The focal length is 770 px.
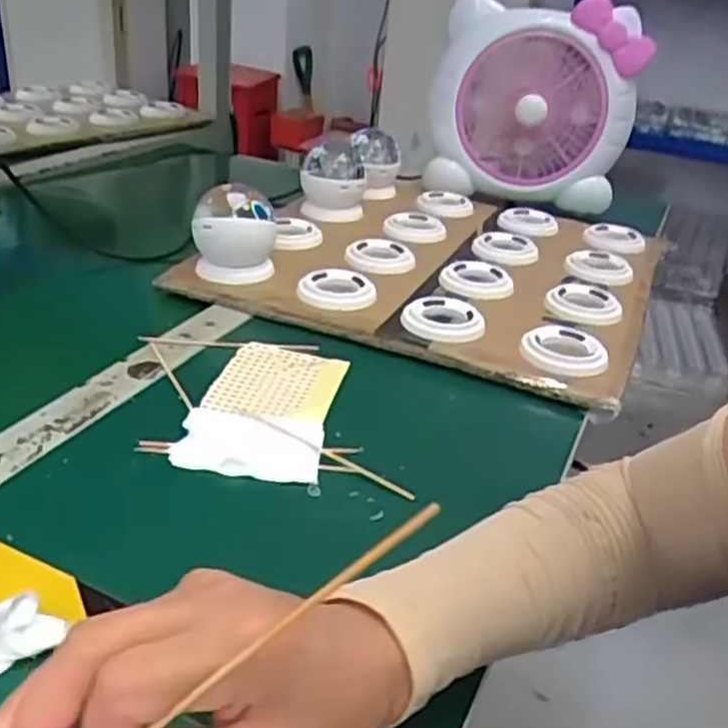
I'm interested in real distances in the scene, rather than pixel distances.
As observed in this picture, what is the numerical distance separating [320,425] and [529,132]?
2.345 ft

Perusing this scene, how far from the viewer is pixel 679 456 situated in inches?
14.81

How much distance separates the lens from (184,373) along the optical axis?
601 millimetres

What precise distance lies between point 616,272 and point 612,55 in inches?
13.65

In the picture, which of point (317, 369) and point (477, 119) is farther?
point (477, 119)

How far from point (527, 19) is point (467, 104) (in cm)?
18.5

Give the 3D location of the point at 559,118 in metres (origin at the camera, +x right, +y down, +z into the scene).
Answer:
(0.275, -0.345, 1.078)

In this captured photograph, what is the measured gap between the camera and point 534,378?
2.052ft

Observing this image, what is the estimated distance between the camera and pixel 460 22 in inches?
41.64

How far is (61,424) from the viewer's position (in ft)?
1.70

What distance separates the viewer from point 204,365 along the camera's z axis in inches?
24.12

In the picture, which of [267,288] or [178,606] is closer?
[178,606]

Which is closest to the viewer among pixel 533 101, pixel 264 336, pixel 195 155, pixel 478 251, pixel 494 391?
pixel 494 391

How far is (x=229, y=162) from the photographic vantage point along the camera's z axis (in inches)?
60.15

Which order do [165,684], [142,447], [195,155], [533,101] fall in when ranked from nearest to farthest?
[165,684] → [142,447] → [533,101] → [195,155]

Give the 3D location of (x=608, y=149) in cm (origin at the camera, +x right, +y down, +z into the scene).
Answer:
(33.2, -29.2, 104.2)

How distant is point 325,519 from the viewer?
1.547 ft

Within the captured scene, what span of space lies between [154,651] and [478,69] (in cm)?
99.5

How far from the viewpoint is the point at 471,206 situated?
40.54 inches

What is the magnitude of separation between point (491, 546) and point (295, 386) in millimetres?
277

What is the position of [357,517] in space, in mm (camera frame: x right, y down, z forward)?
(-4, 95, 472)

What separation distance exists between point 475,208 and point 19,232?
24.37 inches

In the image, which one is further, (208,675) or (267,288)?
(267,288)
